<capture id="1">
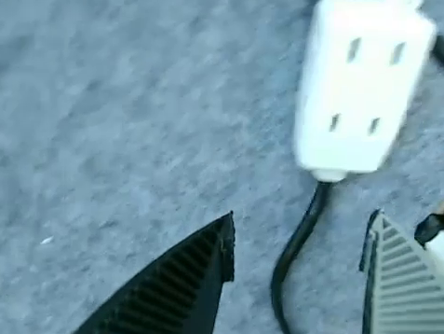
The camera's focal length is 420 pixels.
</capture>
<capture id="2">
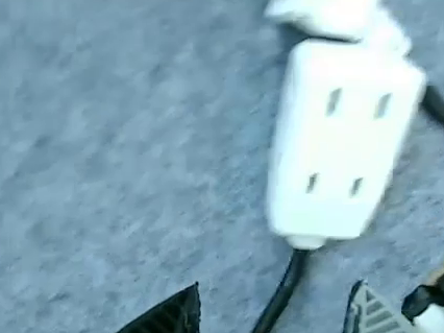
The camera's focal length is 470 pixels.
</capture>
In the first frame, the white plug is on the right.
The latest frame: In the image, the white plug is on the right.
